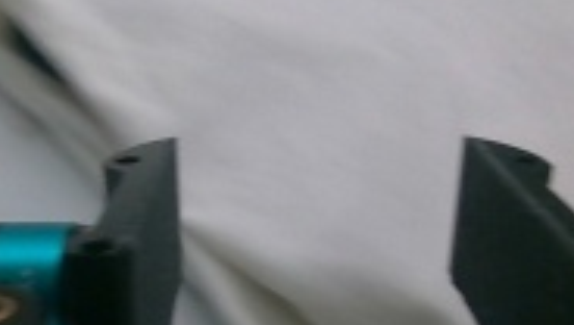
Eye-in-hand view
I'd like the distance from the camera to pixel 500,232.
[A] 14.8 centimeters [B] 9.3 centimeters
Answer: [B] 9.3 centimeters
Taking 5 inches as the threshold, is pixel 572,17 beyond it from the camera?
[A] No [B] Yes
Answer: [B] Yes
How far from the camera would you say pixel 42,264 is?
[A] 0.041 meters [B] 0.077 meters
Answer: [B] 0.077 meters
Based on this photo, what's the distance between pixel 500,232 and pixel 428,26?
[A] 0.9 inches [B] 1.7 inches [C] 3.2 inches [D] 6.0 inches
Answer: [D] 6.0 inches
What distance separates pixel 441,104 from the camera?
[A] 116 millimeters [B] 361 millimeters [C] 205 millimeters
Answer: [C] 205 millimeters
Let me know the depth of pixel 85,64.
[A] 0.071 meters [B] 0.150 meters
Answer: [B] 0.150 meters
